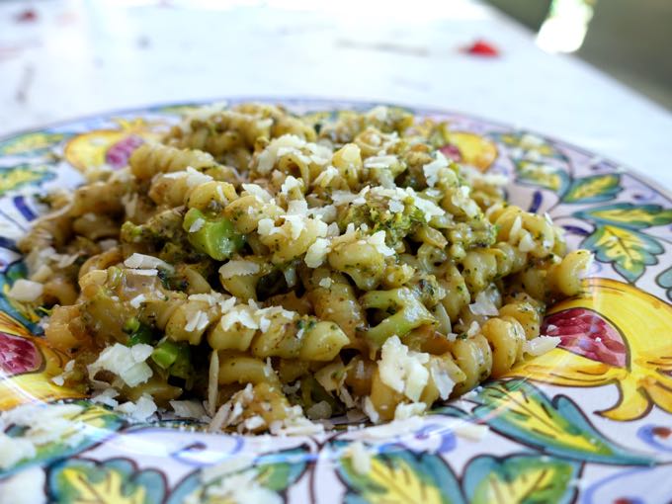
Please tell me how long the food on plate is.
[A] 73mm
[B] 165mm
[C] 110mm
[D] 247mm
B
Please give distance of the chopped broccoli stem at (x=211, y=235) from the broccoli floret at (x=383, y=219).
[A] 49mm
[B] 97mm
A
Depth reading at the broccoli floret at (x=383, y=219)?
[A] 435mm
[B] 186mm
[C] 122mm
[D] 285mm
D
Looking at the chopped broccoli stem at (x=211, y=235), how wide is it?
11mm.
